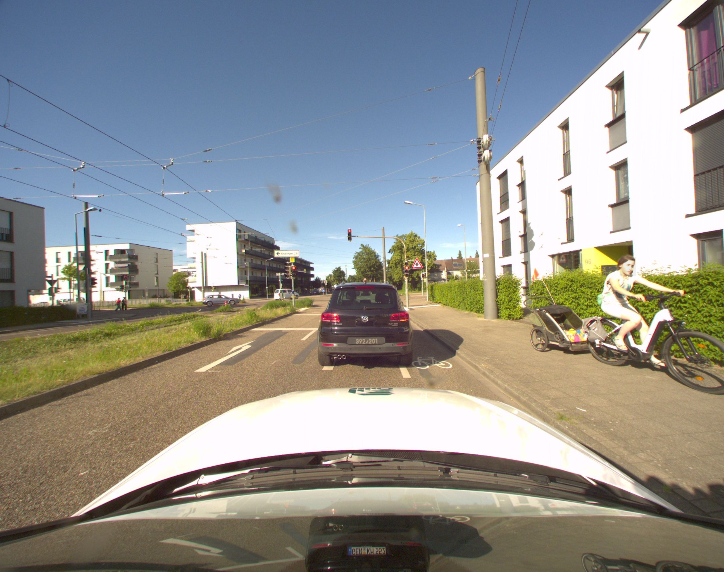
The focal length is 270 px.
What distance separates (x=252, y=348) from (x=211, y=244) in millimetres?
59115

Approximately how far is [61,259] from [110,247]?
11610 mm

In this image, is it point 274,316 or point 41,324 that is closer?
point 274,316

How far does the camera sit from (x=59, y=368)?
5531 millimetres

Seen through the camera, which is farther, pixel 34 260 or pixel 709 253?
pixel 34 260

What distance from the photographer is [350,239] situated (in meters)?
19.6

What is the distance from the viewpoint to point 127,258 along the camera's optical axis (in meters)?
58.3

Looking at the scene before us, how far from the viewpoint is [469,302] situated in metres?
13.9

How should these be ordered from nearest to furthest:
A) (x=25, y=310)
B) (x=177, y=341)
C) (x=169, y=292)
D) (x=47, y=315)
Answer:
(x=177, y=341) < (x=25, y=310) < (x=47, y=315) < (x=169, y=292)

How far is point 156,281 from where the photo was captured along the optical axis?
6629cm

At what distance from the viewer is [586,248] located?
10683 mm

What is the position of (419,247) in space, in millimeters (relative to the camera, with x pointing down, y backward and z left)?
(-6615, -49120, -9503)

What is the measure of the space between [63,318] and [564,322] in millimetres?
30561

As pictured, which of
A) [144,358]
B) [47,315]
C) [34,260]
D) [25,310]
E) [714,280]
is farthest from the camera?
[34,260]

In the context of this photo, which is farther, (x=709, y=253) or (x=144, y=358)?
(x=709, y=253)

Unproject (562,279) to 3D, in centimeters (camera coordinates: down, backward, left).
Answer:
(-13, -715, -516)

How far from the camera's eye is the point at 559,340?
17.0 ft

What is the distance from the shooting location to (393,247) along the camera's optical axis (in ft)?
172

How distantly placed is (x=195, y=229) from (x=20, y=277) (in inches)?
1563

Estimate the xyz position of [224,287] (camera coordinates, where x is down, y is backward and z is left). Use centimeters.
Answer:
(73, -5870, 3084)

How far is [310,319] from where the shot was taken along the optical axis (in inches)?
519

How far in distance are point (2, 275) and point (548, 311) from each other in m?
33.2

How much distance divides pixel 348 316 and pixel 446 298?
47.4 feet
